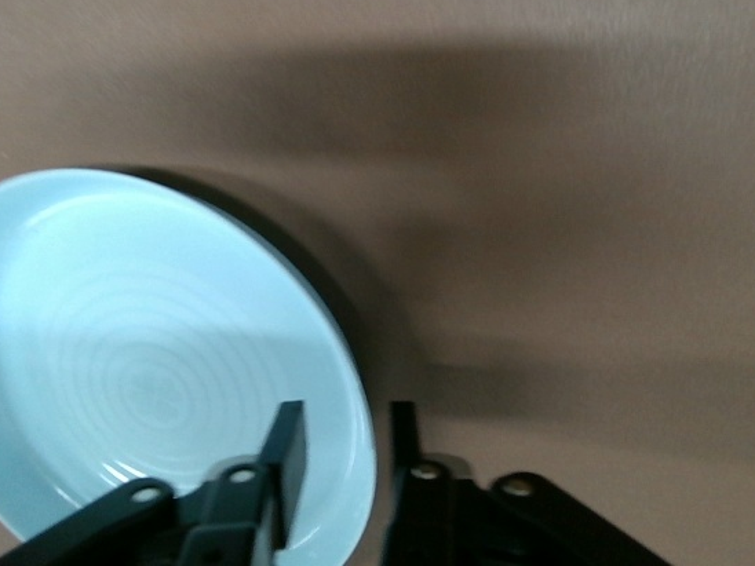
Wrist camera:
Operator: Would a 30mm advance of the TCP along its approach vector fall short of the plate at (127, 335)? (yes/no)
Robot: yes
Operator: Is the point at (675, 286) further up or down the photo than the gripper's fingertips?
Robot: up
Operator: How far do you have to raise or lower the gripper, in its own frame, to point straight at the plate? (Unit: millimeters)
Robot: up 17mm
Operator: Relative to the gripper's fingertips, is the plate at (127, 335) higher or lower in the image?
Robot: higher
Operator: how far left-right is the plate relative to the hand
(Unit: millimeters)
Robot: left 86mm
